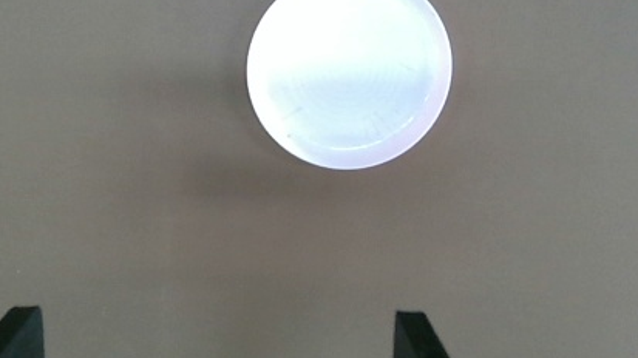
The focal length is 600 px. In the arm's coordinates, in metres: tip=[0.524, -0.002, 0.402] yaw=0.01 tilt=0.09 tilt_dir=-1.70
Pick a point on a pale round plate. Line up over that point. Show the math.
Pale round plate: at (348, 68)
Going straight down, the gripper lands at: (252, 87)
Gap right in the picture ≈ 0.089 m
Gap up in the picture ≈ 0.013 m
Picture right, in the arm's axes = (cos(yaw), sin(yaw)) = (cos(0.01), sin(0.01)) = (1.000, 0.010)
Picture up, in the arm's axes = (-sin(yaw), cos(yaw)) = (-0.010, 1.000)
Move = gap right × picture right + gap up × picture up = 0.089 × (1.000, 0.010) + 0.013 × (-0.010, 1.000) = (0.089, 0.014) m
Goal = tip + move = (0.524, -0.002) + (0.089, 0.014) = (0.613, 0.012) m
Distance to move = √(0.089² + 0.014²) = 0.090 m
Lined up already (within 0.02 m)? 0.090 ≥ 0.02, so no
